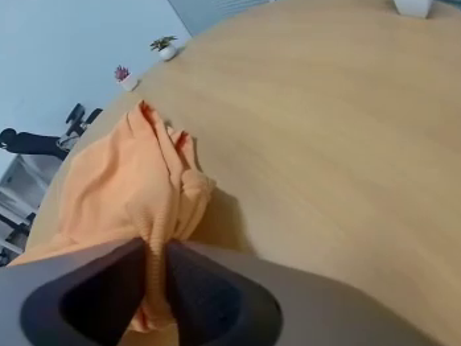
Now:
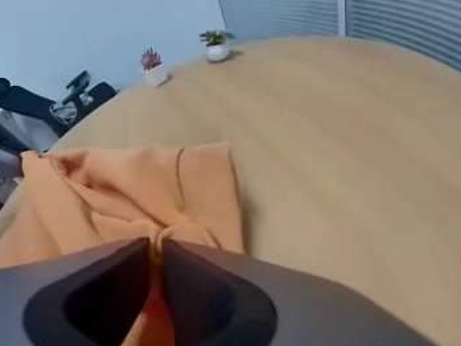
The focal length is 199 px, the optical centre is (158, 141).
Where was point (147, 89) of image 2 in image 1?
[123, 95]
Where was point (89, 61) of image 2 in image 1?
[79, 93]
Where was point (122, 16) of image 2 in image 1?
[96, 47]
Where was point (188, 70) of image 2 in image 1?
[151, 72]
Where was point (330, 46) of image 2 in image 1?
[247, 17]
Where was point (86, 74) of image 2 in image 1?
[80, 106]
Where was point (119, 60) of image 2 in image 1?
[105, 85]
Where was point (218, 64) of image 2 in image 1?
[170, 61]
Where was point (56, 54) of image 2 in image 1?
[48, 96]
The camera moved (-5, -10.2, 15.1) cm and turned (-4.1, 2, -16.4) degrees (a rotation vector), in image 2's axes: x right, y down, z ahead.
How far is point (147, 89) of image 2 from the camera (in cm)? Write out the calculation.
Same point in image 1: (123, 95)
Lens distortion: small
With the camera's turn undone = (123, 95) rotated by (4.1, -2, 16.4) degrees = (132, 70)
Shift in y = 70 - 89 = -19 px
Pixels from centre = 70 - 141 = -71 px
Depth = (focal length · move down - pixels from centre · move ahead) / shift = (199 · (-10.2) - (-71) · 15.1) / (-19) = (-2029.8 - (-1072.1)) / (-19) = -957.7 / (-19) = 50.4 cm
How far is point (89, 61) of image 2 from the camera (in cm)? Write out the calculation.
Same point in image 1: (79, 93)
Lens distortion: too large to triangulate
Estimated depth ≈ 169.4 cm
